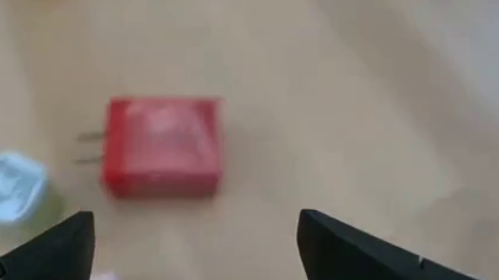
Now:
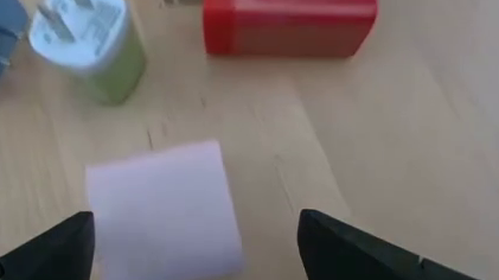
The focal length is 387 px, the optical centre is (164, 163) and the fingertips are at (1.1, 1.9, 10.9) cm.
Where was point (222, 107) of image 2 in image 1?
[122, 239]
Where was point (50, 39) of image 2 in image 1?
out of view
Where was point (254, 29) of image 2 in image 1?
[140, 184]
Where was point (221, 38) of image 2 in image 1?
[119, 188]
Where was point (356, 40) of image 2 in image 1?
[212, 188]
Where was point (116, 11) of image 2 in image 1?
[36, 177]
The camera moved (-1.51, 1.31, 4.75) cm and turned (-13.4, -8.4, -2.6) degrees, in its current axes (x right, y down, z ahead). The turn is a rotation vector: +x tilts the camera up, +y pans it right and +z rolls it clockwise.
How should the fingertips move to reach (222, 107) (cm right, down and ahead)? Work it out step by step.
Same point in image 1: (122, 239)
Lens distortion: small
Without the rotation = (122, 239) rotated by (13.4, 8.4, 2.6) degrees = (178, 147)
Shift in x = 178 - 222 = -44 px
Pixels from centre = 178 - 164 = 14 px
Depth = (focal length * move right - pixels from centre * move ahead) / shift = (387 * (-1.51) - 14 * 4.75) / (-44) = (-584.37 - 66.5) / (-44) = -650.87 / (-44) = 14.8 cm
Right of the camera = (x - centre x) * depth / focal length = (222 - 164) * 14.8 / 387 = 2.2 cm
Down from the camera = (y - centre y) * depth / focal length = (107 - 163) * 14.8 / 387 = -2.1 cm
Offset = (right, down, depth) - fingertips = (2.2, -2.1, 14.8) - (1.1, 1.9, 10.9) = (1.1, -4.0, 3.9) cm
If I closed now, would that point be between the fingertips? no
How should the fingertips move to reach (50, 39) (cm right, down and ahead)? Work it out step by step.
Same point in image 1: out of view, so can't triangulate
Depth by eye: about 12.5 cm
Right of the camera = (x - centre x) * depth / focal length = (50 - 164) * 12.5 / 387 = -3.7 cm
Down from the camera = (y - centre y) * depth / focal length = (39 - 163) * 12.5 / 387 = -4.0 cm
Offset = (right, down, depth) - fingertips = (-3.7, -4.0, 12.5) - (1.1, 1.9, 10.9) = (-4.8, -5.9, 1.6) cm
If I closed now, would that point be between the fingertips? no
